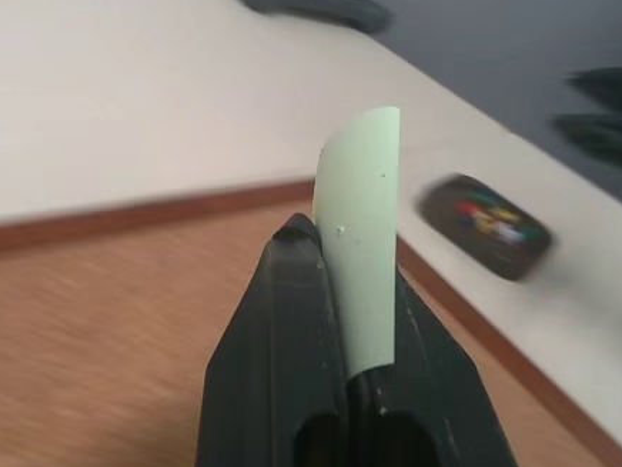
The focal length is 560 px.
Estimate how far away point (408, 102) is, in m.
0.637
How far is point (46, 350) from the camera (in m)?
0.199
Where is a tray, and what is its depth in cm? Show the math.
Position in the image: (484, 224)
Edge pixels: (430, 188), (538, 262)
Size in the image = √((538 − 430)² + (262 − 188)²) = 131 px
Real size ≈ 9.2 cm
Distance from the camera = focal length × real size / size in the image = 560 × 9.2 / 131 = 39.3 cm
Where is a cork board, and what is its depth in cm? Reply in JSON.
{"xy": [30, 344], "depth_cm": 19.8}
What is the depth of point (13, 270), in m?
0.222
